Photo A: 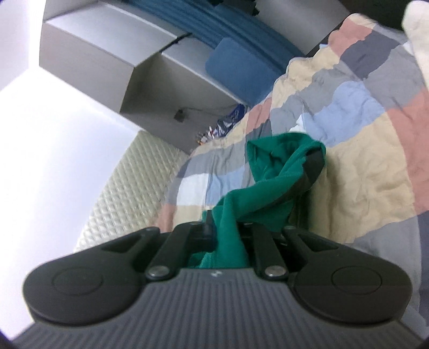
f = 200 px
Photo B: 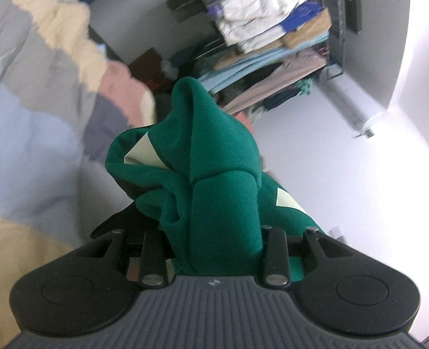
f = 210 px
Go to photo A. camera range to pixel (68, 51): 1.11 metres.
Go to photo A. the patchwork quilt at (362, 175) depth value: 0.30 metres.
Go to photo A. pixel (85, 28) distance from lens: 1.13 metres.
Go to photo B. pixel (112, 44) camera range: 1.96 metres.
